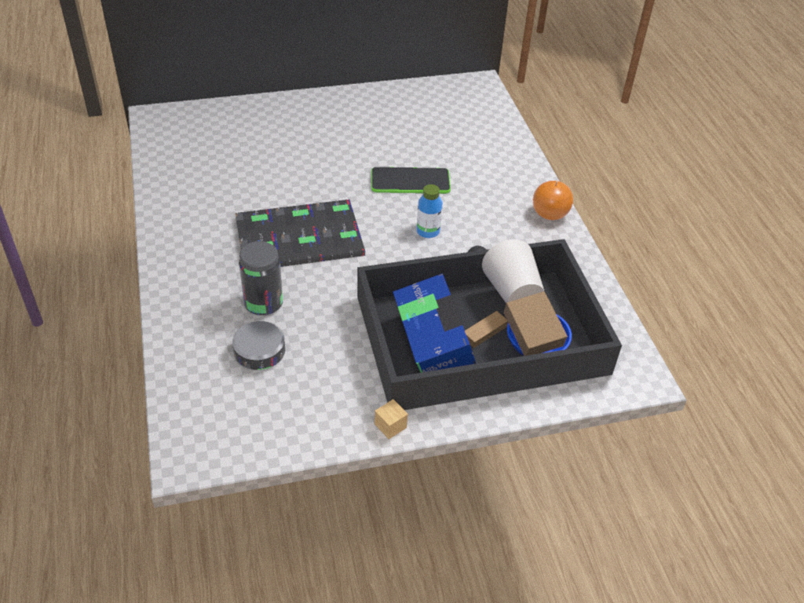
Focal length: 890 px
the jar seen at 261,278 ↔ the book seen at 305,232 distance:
0.2 m
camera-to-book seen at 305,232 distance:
1.7 m
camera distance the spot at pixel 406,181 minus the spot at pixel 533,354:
0.4 m
